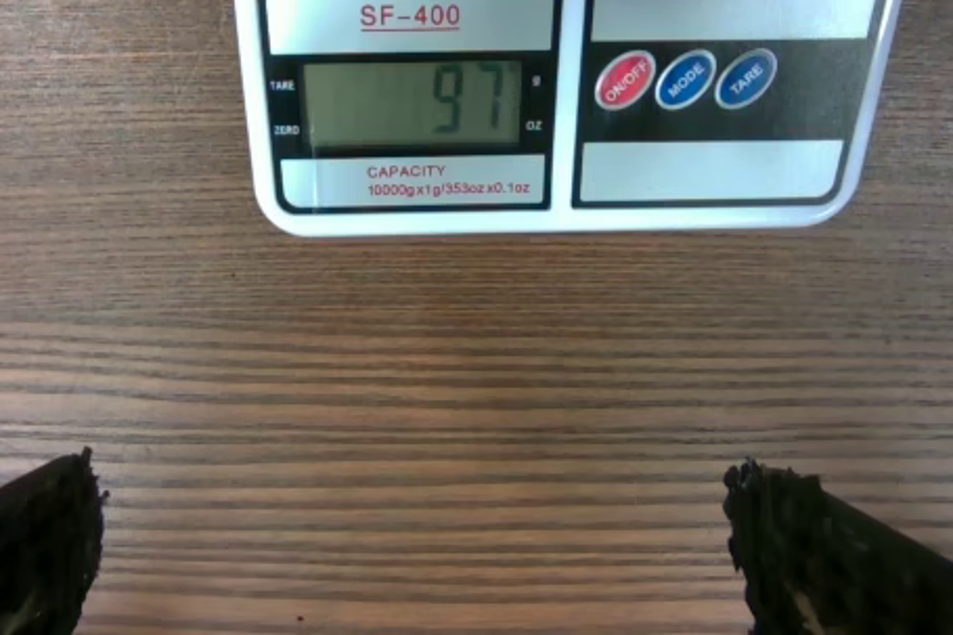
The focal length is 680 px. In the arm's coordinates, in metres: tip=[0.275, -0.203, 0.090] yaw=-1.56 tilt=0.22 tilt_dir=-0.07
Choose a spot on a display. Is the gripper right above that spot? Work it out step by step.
Display: at (422, 103)
Where the gripper would land: (422, 293)
Offset right in the image ≈ 0.000 m
Offset up in the image ≈ 0.053 m
Image right, in the arm's axes = (cos(yaw), sin(yaw)) = (cos(-1.56), sin(-1.56)) = (0.011, -1.000)
Image up, in the arm's axes = (-sin(yaw), cos(yaw)) = (1.000, 0.011)
Move = offset right × image right + offset up × image up = 0.000 × (0.011, -1.000) + 0.053 × (1.000, 0.011) = (0.053, 0.001) m
New position = tip + move = (0.275, -0.203) + (0.053, 0.001) = (0.328, -0.202) m
Distance to move = √(0.053² + 0.001²) = 0.053 m
Lined up (within 0.02 m)? 0.053 ≥ 0.02, so no
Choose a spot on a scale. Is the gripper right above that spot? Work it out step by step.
Scale: at (547, 59)
Where the gripper would land: (422, 293)
Offset right in the image ≈ 0.028 m
Offset up in the image ≈ 0.063 m
Image right, in the arm's axes = (cos(yaw), sin(yaw)) = (cos(-1.56), sin(-1.56)) = (0.011, -1.000)
Image up, in the arm's axes = (-sin(yaw), cos(yaw)) = (1.000, 0.011)
Move = offset right × image right + offset up × image up = 0.028 × (0.011, -1.000) + 0.063 × (1.000, 0.011) = (0.063, -0.027) m
New position = tip + move = (0.275, -0.203) + (0.063, -0.027) = (0.338, -0.230) m
Distance to move = √(0.063² + (-0.027)²) = 0.069 m
Lined up (within 0.02 m)? 0.069 ≥ 0.02, so no
